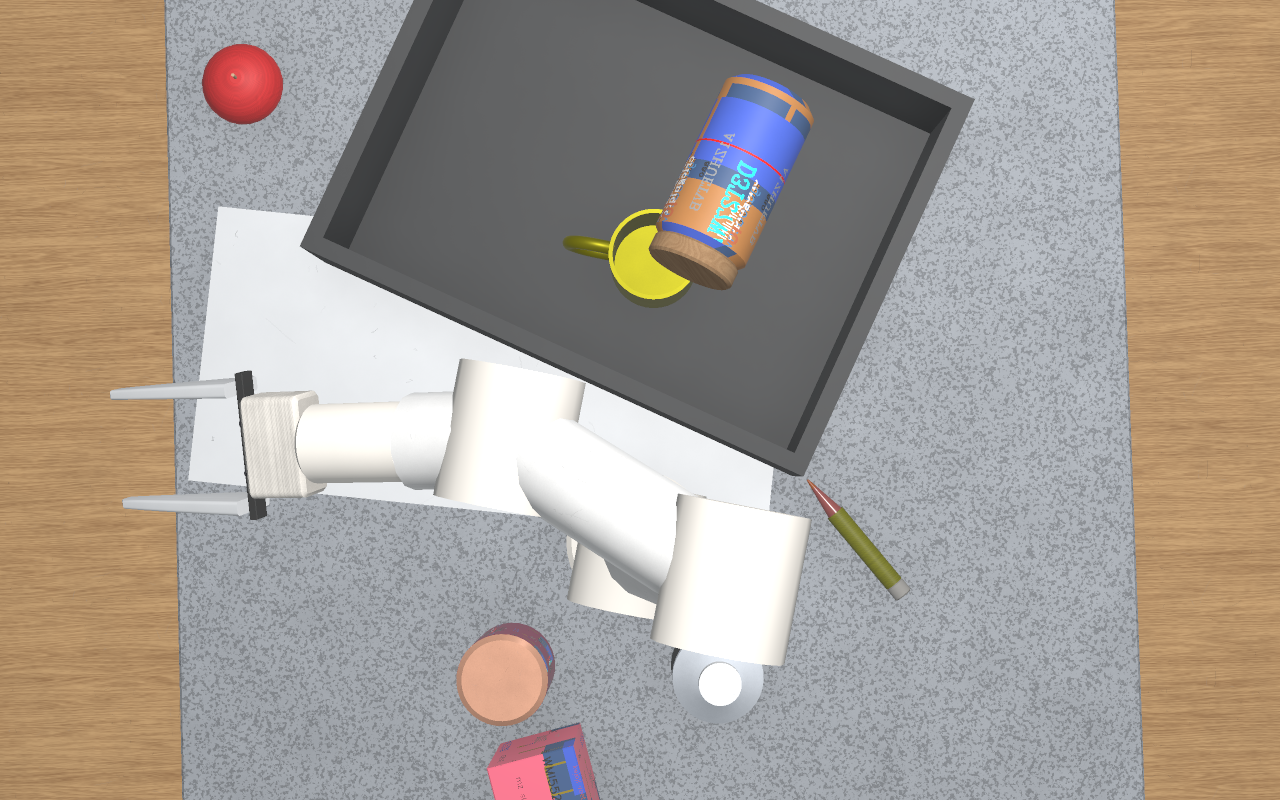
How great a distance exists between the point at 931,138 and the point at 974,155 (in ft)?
0.20

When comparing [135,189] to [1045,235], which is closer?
[1045,235]

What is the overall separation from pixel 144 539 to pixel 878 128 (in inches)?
48.89

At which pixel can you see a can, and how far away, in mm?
(506, 674), 1514 mm

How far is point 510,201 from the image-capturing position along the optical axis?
1644 mm

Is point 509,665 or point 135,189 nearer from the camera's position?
point 509,665

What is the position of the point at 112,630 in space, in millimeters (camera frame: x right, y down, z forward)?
(-632, 276, 2530)

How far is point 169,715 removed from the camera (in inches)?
99.45

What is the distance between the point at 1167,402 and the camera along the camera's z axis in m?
2.53

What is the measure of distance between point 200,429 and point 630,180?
0.39 meters

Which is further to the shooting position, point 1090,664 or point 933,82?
point 1090,664

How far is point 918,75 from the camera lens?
60.17 inches

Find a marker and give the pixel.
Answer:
[862, 545]

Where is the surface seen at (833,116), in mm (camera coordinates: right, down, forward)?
(151, -221, 1645)

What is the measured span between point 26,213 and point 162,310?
0.665 ft

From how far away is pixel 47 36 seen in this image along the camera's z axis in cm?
255.4

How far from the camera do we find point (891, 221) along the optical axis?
162.7cm

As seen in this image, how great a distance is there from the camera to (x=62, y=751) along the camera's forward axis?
8.285ft

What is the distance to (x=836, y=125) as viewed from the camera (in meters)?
1.65
